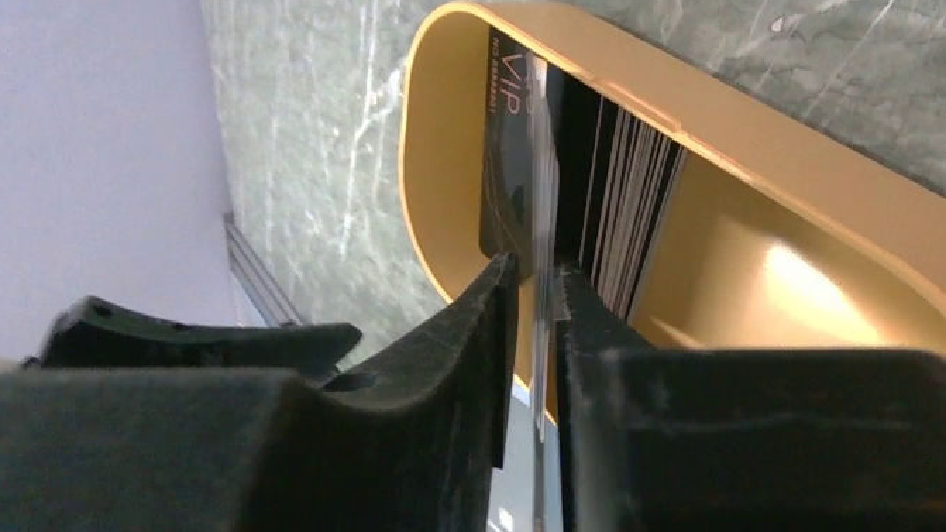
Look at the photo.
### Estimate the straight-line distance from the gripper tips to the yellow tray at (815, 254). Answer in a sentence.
The gap between the jaw tips and the yellow tray at (815, 254) is about 7 cm.

